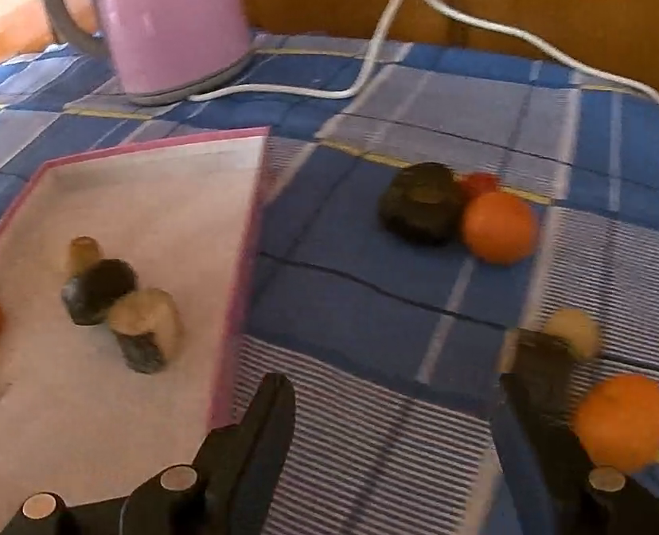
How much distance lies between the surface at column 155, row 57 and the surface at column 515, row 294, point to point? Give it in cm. about 37.9 cm
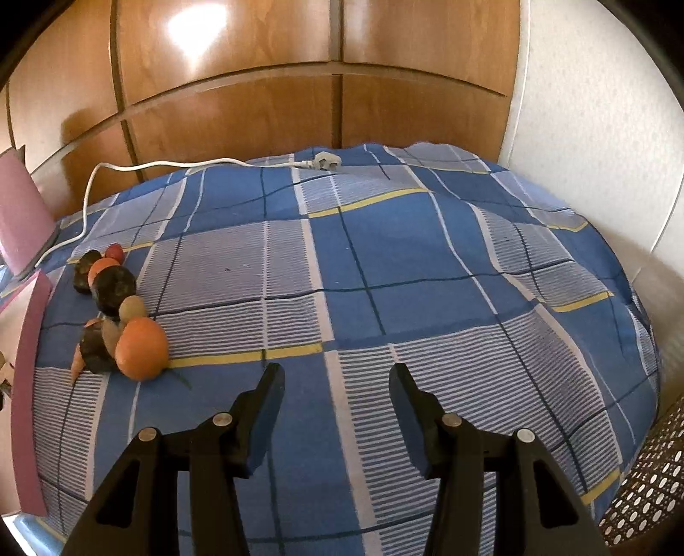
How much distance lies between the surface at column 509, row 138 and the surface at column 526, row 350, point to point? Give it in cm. about 55.3 cm
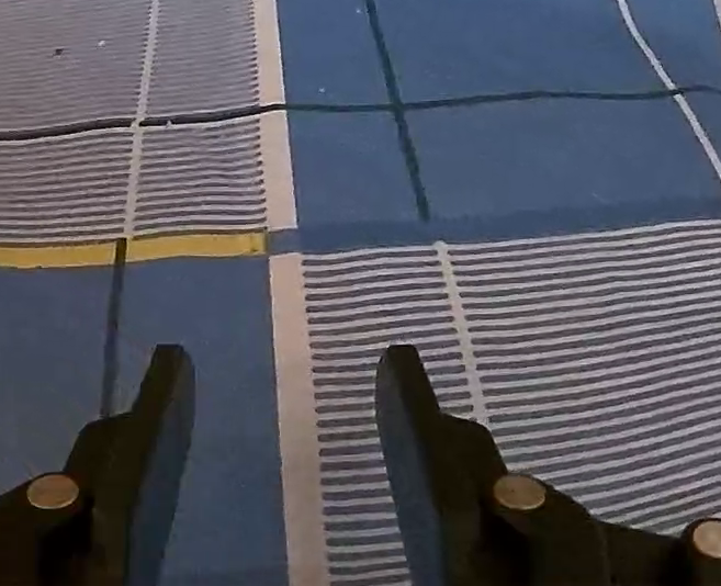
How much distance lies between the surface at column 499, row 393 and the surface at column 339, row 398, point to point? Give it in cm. about 3.5 cm
